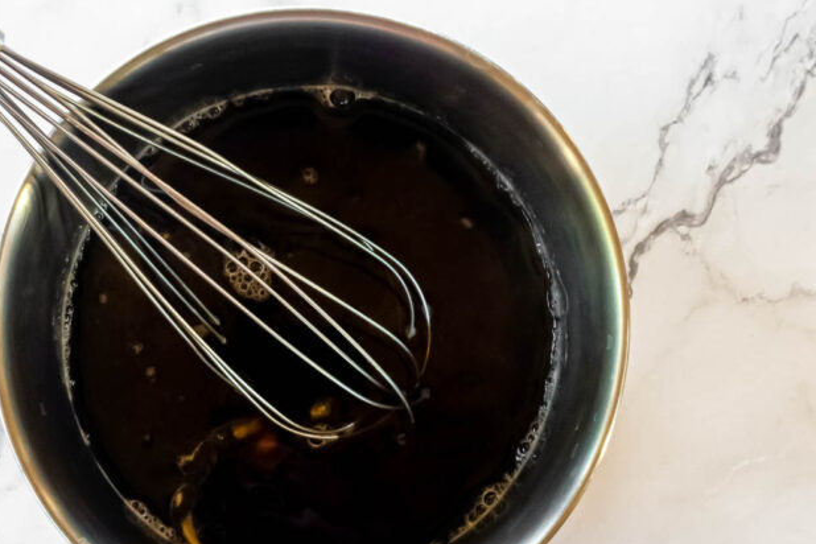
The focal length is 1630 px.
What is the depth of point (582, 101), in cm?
49.3
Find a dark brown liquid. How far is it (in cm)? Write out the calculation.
Pixel: (380, 461)
Opposite edges: (141, 534), (486, 169)
Apparent span = √((486 - 141)² + (534 - 169)²) = 502 px
True span ≈ 13.9 cm
Depth = focal length · true span / apparent span = 1630 · 13.9 / 502 = 45.1 cm
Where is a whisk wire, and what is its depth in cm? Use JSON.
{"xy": [167, 260], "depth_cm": 45.7}
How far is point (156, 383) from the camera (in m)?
0.451
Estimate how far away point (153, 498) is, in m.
0.448
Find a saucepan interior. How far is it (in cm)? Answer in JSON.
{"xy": [474, 124], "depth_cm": 43.5}
